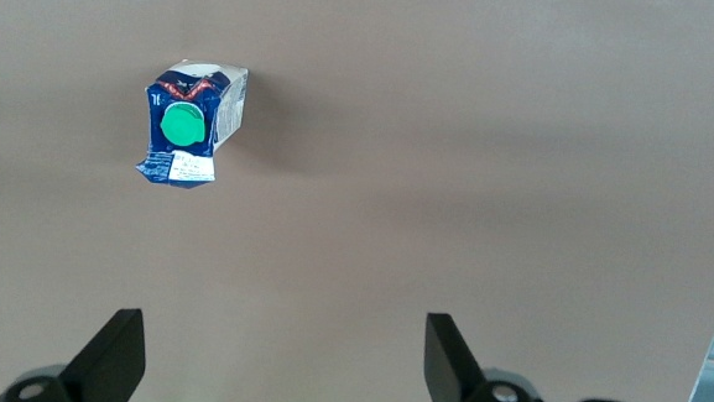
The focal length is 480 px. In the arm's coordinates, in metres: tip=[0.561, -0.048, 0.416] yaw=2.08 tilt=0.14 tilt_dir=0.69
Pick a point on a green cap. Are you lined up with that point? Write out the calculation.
Green cap: at (184, 120)
Where the gripper would land: (299, 114)
Gap right in the picture ≈ -0.086 m
Gap up in the picture ≈ 0.031 m
Picture right, in the arm's axes = (cos(yaw), sin(yaw)) = (cos(2.08), sin(2.08)) = (-0.487, 0.873)
Picture up, in the arm's axes = (-sin(yaw), cos(yaw)) = (-0.873, -0.487)
Move = gap right × picture right + gap up × picture up = -0.086 × (-0.487, 0.873) + 0.031 × (-0.873, -0.487) = (0.015, -0.090) m
New position = tip + move = (0.561, -0.048) + (0.015, -0.090) = (0.576, -0.138) m
Distance to move = √(0.015² + (-0.090)²) = 0.091 m
Lined up (within 0.02 m)? 0.091 ≥ 0.02, so no
